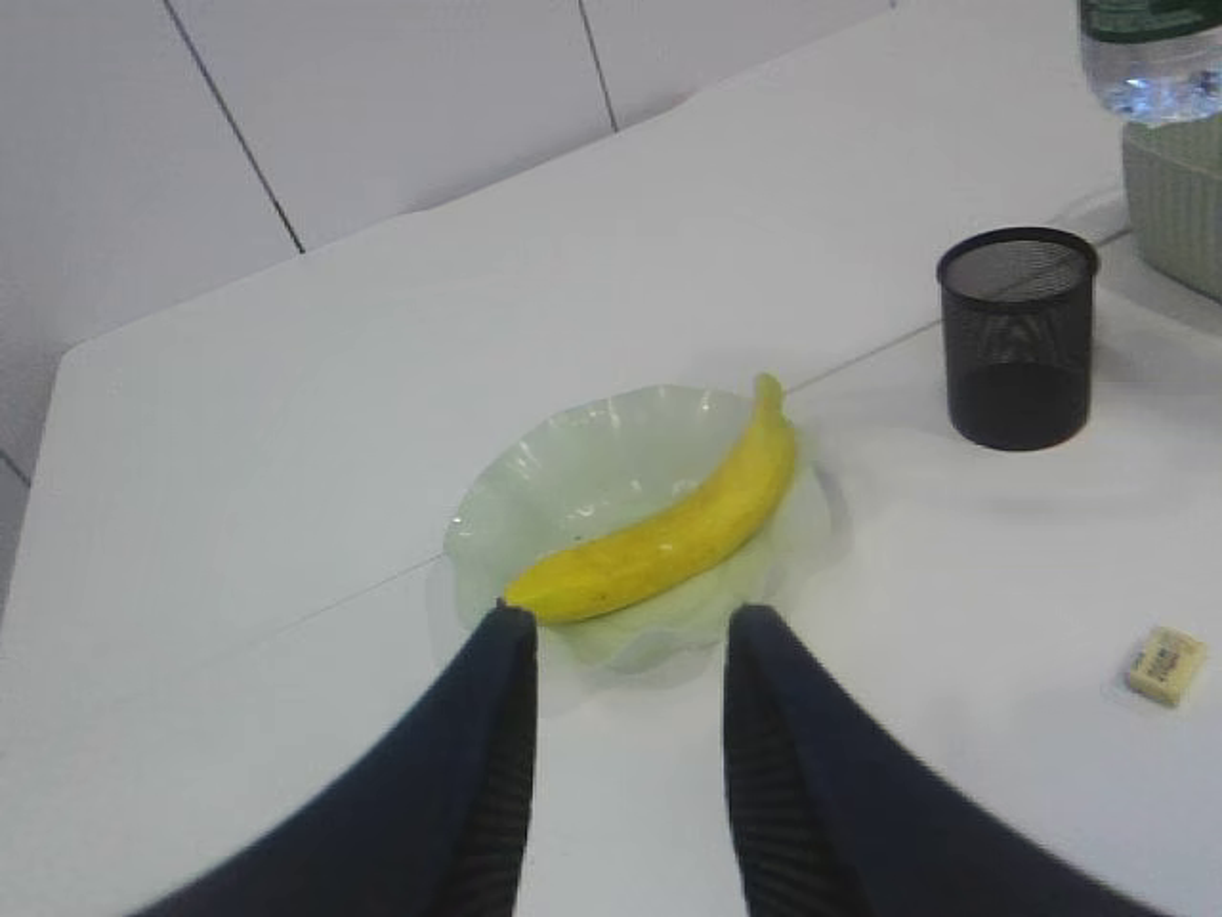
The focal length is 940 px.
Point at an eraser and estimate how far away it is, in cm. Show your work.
Pixel: (1165, 663)
Edge pixels: (1148, 699), (1181, 633)
Size in pixels = √((1181 - 1148)² + (699 - 633)²) = 74 px
True size ≈ 3.4 cm
Distance = focal length · true size / size in pixels = 940 · 3.4 / 74 = 43.2 cm
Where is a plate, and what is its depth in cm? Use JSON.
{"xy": [516, 516], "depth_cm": 57.4}
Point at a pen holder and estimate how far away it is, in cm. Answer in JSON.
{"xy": [1018, 335], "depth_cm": 50.5}
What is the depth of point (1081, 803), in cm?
39.1
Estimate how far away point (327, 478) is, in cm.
70.9
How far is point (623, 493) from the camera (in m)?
0.595
